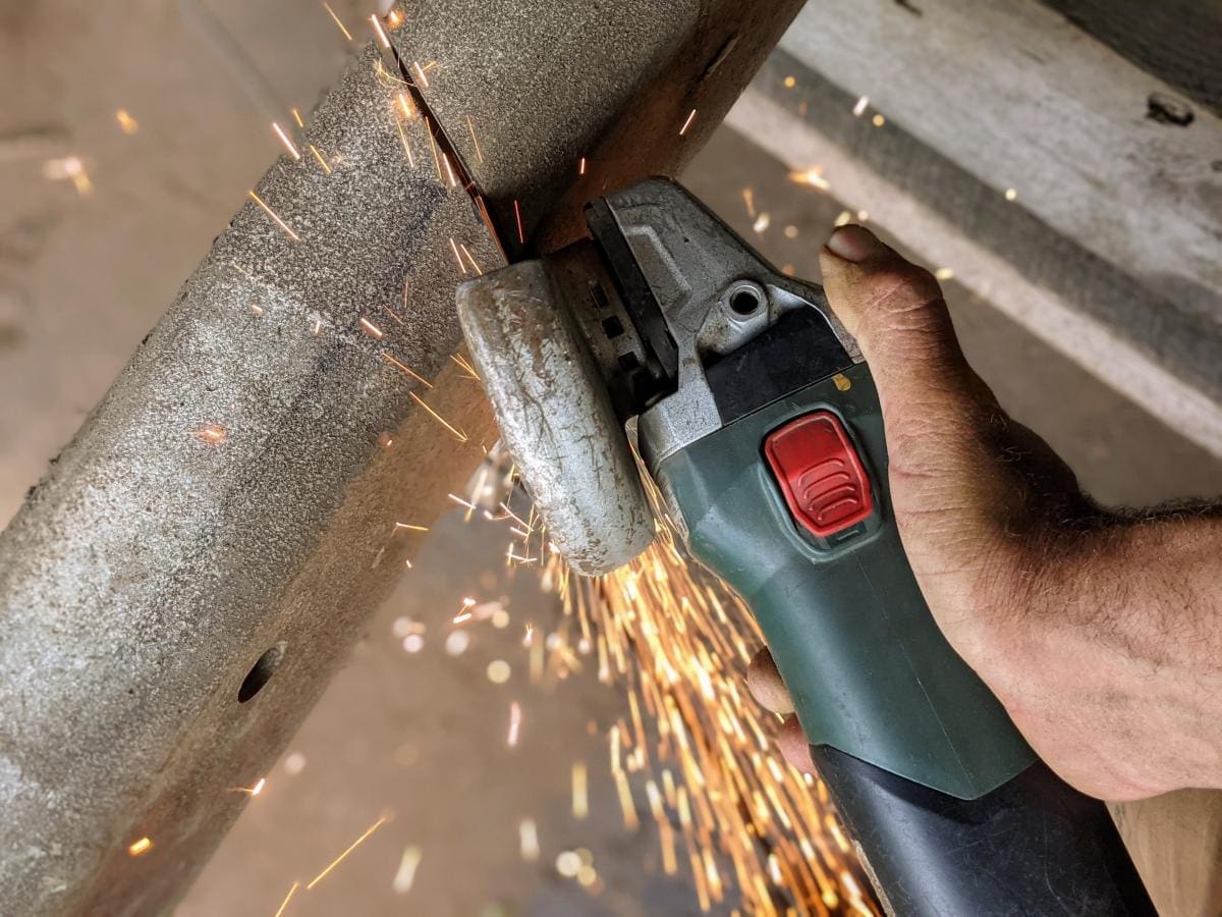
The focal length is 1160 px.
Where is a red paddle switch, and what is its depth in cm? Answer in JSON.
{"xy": [819, 473], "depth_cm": 38.5}
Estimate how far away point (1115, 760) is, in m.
0.391
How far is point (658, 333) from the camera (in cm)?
39.6
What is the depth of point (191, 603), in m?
0.423
